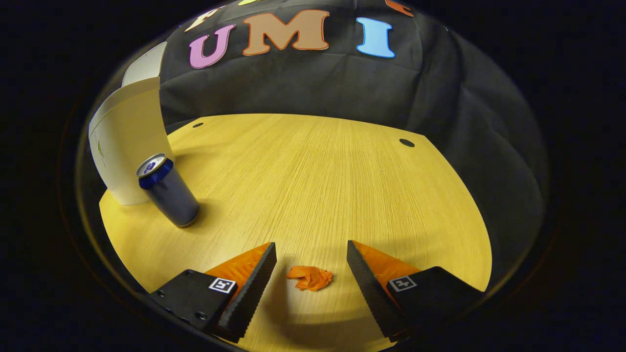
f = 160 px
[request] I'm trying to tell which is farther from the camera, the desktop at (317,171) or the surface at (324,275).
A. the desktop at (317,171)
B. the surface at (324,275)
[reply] A
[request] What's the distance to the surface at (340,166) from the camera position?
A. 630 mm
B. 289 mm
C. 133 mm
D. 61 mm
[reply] B
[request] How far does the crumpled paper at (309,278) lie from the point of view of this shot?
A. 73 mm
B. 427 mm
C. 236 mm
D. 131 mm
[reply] D
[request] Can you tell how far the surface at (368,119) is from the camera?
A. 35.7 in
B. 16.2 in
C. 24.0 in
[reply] C
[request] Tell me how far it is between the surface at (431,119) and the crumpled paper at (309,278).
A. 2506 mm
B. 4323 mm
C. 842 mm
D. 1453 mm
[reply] C
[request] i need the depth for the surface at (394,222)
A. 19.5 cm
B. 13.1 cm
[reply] A
